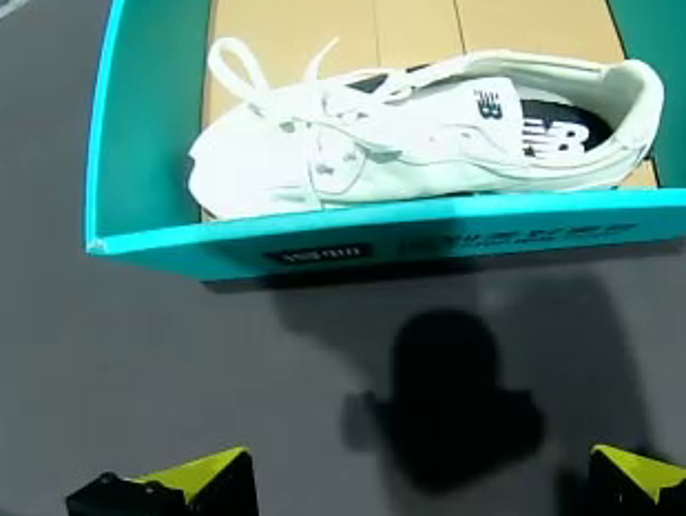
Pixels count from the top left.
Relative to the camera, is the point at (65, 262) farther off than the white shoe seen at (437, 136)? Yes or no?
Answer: Yes
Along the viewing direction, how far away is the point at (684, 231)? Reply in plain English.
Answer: It's 10.1 inches away.
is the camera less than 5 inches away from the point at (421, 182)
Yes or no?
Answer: No
